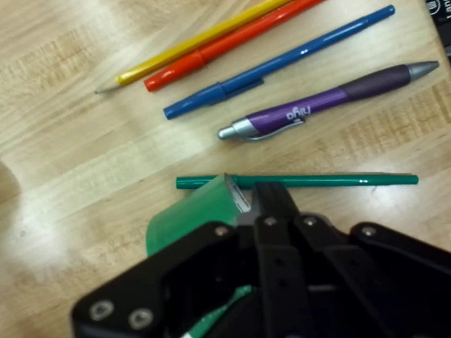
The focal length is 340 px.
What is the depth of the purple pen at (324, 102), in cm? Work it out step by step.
Real size ≈ 13.7 cm
Endpoints: (220, 138), (438, 65)
Size in the image = √((438 − 220)² + (138 − 65)²) = 230 px
Distance from the camera = focal length × real size ÷ size in the image = 340 × 13.7 ÷ 230 = 20.3 cm
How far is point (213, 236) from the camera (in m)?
0.114
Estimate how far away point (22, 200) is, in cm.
23.6
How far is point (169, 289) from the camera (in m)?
0.093
